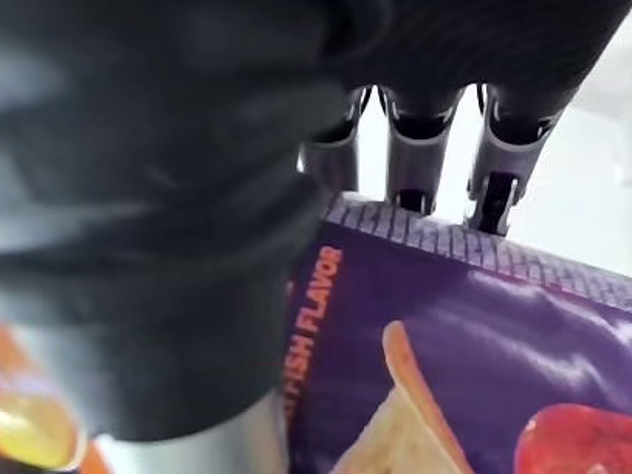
The distance from the camera to the spot at pixel (528, 468) is 8.3 cm.
Of the two, the spot at pixel (126, 326) and the spot at pixel (313, 305), the farther is the spot at pixel (313, 305).
The camera is separated from the spot at pixel (581, 293) by 10.1 cm.
In this photo, of the spot at pixel (310, 24) and the spot at pixel (321, 419), the more distant one is the spot at pixel (321, 419).
Measured from the camera, the spot at pixel (299, 321) is 8.8 cm away.
